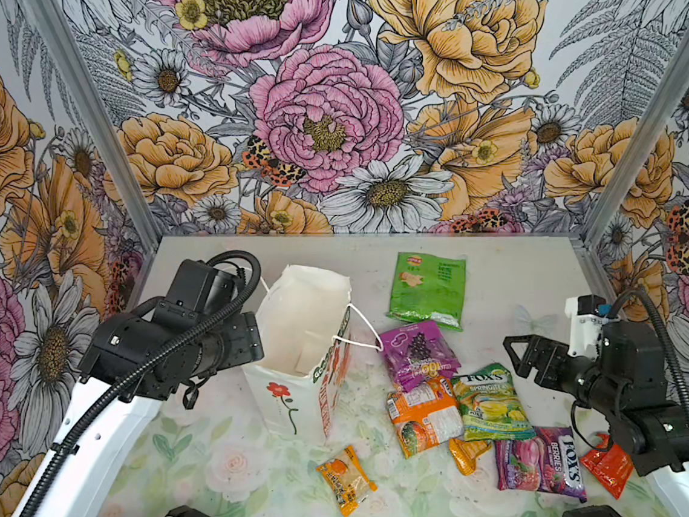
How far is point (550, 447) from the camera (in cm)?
84.2
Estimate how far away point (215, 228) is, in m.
1.25
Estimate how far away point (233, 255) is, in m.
0.57
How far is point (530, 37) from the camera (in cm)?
89.0
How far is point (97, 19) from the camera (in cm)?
84.4
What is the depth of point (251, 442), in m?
0.89
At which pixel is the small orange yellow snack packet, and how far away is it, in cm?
(344, 475), 82.6 cm
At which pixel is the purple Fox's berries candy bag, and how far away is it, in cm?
(549, 461), 83.0 cm
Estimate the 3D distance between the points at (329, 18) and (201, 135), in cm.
38.0
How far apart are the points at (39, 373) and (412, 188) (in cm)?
87.7
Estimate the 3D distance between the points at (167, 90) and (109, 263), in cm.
40.5
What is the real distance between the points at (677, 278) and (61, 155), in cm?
125.9
